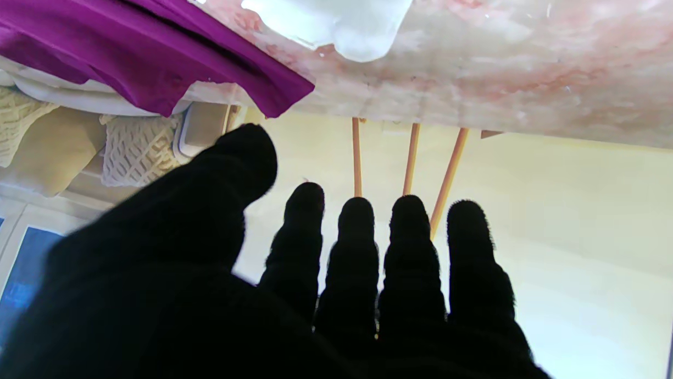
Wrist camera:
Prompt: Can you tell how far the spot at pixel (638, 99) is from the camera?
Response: 18.2 cm

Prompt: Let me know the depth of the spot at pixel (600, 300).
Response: 33.1 cm

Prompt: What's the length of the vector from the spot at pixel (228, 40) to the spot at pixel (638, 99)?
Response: 27.6 cm

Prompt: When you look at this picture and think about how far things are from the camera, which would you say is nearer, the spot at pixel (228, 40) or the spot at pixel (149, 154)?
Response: The spot at pixel (228, 40)

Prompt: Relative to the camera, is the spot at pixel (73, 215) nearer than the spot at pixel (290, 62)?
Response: No

